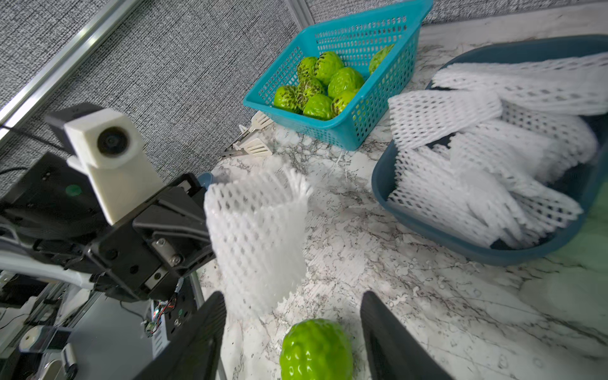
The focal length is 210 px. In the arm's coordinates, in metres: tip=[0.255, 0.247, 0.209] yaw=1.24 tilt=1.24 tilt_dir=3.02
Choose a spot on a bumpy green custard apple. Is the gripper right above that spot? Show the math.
Bumpy green custard apple: pixel (315, 352)
Spot straight below the gripper: (399, 351)
Gap right in the picture ≈ -0.063 m
Gap up in the picture ≈ -0.004 m
Picture right, in the arm's axes = (cos(yaw), sin(yaw)) = (cos(1.24), sin(1.24)) = (0.325, 0.946)
Picture up, in the arm's axes = (-sin(yaw), cos(yaw)) = (-0.946, 0.325)
Move = gap right * picture right + gap up * picture up = -0.063 * (0.325, 0.946) + (-0.004) * (-0.946, 0.325) = (-0.017, -0.061) m
New position = tip + move = (0.255, 0.247) + (-0.017, -0.061) = (0.238, 0.186) m
Distance to move = sqrt((-0.017)^2 + (-0.061)^2) = 0.063 m
Lined up (within 0.02 m)? 0.063 >= 0.02, so no
